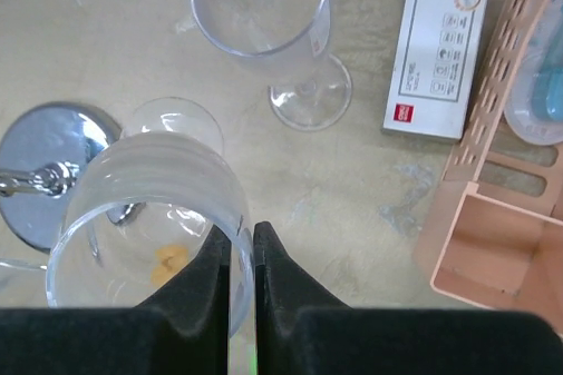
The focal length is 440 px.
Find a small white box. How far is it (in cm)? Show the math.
Pixel: (440, 47)
Opposite edges: (399, 38), (478, 52)
Size in the image = sqrt((478 - 399)^2 + (52 - 38)^2) = 80 px
Real size ≈ 5.5 cm
Depth = focal length * real size / size in the image = 440 * 5.5 / 80 = 30.2 cm
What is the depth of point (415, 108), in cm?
31.5
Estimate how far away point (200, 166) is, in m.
0.13
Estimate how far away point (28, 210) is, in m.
0.41
